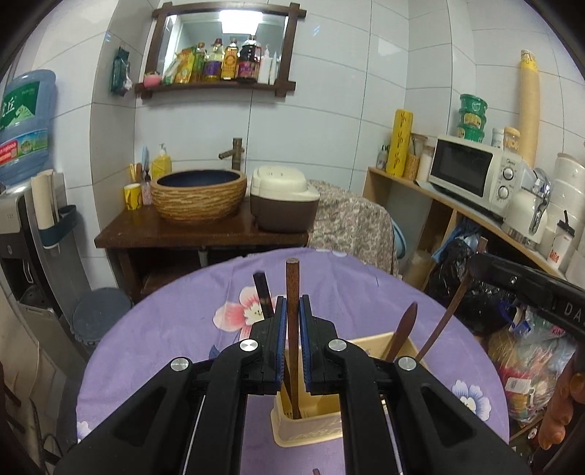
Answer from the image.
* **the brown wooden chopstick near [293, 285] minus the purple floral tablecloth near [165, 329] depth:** -8.6 inches
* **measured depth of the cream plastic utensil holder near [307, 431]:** 6.0 inches
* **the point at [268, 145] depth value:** 40.2 inches
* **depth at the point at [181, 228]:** 27.3 inches
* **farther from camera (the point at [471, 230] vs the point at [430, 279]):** the point at [430, 279]
